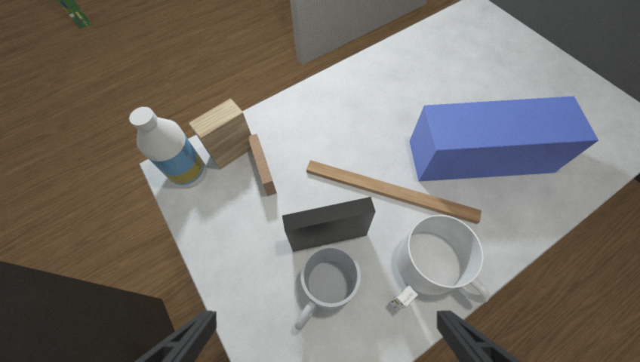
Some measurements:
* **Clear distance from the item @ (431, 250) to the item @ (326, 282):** 0.07 m
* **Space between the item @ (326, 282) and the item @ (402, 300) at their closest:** 0.05 m
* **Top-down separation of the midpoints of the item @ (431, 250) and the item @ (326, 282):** 0.15 m
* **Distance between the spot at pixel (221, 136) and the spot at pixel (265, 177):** 0.10 m
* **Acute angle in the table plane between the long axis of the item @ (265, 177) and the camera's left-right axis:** 70°
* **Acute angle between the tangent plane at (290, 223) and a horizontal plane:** 0°
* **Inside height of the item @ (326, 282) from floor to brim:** 0.07 m
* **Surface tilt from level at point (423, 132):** 90°
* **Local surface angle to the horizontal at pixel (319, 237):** 90°
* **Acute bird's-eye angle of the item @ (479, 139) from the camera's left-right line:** 3°
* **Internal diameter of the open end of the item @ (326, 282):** 0.07 m
